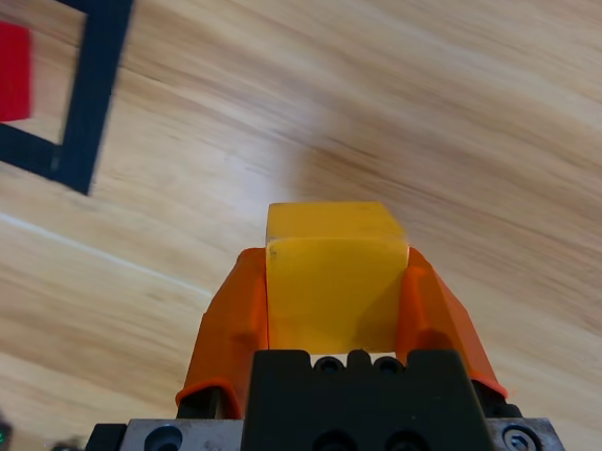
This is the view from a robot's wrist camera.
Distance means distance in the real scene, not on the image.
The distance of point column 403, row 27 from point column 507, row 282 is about 138 mm.
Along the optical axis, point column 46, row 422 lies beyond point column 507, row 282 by 53 mm.
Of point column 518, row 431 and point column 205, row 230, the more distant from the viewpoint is point column 205, row 230.
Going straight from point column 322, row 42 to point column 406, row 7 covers 38 mm.
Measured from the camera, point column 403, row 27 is 177 mm away.
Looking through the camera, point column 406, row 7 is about 174 mm away.
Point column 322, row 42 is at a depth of 181 mm.
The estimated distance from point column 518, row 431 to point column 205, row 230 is 170 mm.
